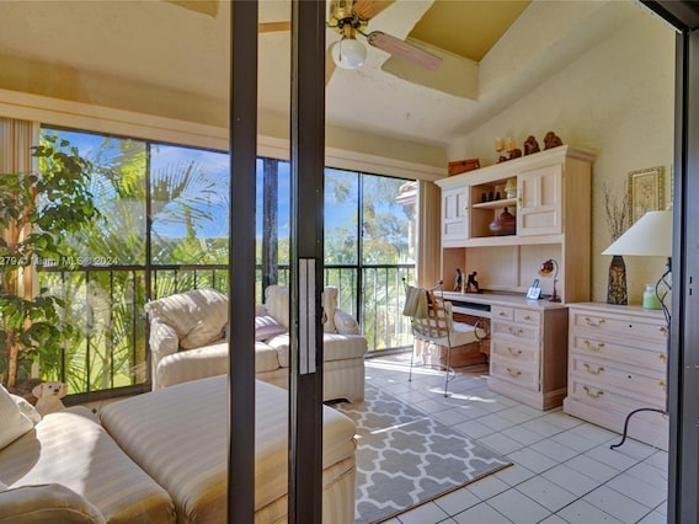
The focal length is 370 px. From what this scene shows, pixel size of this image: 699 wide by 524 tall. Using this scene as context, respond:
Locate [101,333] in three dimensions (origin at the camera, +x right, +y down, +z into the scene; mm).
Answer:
(-520, 151, 778)

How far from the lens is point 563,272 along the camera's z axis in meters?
3.15

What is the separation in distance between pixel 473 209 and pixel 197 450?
3.81 meters

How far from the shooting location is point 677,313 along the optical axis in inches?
59.0

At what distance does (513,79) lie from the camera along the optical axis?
3.59 meters

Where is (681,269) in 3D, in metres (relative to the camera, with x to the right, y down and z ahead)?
(1.36, 0.03, 1.49)

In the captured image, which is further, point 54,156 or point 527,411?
point 527,411

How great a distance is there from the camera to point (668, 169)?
2.79 metres

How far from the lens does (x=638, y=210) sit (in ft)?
9.71

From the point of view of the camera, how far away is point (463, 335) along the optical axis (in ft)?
11.5

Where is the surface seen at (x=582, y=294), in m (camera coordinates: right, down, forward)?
(2.08, 0.29, 3.24)

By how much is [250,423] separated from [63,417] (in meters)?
0.44

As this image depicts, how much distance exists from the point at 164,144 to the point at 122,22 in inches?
11.7

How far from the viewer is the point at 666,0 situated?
4.22ft

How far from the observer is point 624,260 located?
303 cm

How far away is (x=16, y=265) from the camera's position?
67 cm

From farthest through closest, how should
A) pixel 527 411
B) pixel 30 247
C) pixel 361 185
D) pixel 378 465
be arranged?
pixel 361 185 > pixel 527 411 > pixel 378 465 > pixel 30 247

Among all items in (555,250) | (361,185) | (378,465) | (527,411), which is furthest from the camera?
(361,185)

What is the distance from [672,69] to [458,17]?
175cm

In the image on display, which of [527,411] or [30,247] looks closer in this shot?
[30,247]

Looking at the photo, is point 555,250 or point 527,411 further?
point 555,250

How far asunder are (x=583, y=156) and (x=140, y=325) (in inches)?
143

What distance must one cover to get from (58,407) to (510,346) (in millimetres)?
3262
